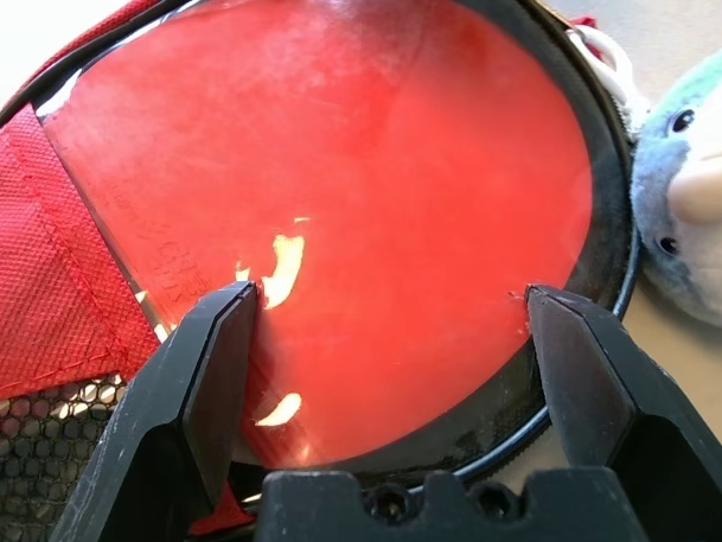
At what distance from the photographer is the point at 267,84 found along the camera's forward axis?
0.149 metres

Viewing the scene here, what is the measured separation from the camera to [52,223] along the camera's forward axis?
118 mm

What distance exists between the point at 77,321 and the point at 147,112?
6.7cm

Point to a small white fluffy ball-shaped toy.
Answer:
[701, 204]

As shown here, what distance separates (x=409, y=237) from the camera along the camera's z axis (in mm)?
134

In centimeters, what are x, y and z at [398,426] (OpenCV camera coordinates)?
(0.9, 3.8, 11.4)

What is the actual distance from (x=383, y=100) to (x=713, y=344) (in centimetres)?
12.1

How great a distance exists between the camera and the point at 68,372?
0.339 ft

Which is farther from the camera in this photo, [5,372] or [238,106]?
[238,106]

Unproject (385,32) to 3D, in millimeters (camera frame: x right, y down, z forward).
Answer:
(9, -82, 161)

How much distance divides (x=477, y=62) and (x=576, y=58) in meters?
0.035

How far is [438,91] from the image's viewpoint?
154mm

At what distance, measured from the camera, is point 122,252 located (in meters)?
0.122

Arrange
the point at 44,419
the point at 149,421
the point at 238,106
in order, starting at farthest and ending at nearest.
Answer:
1. the point at 238,106
2. the point at 44,419
3. the point at 149,421

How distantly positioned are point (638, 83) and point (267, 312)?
6.02 inches

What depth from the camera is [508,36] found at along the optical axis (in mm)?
164

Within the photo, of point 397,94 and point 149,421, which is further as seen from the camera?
point 397,94

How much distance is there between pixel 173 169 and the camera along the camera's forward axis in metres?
0.133
